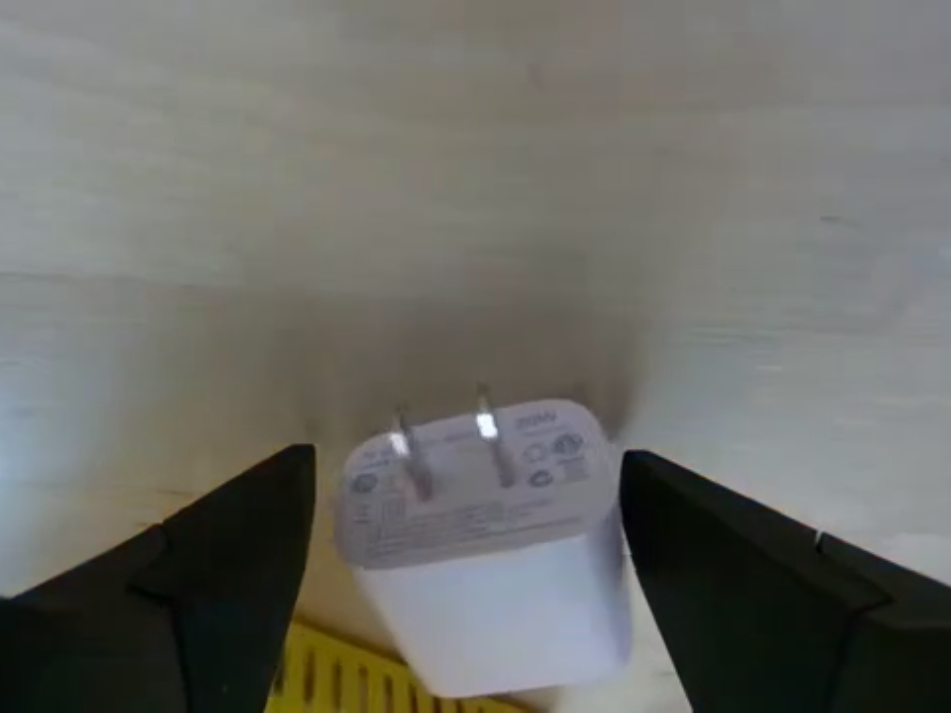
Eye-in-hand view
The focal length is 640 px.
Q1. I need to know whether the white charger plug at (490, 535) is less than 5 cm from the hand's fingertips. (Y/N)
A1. Y

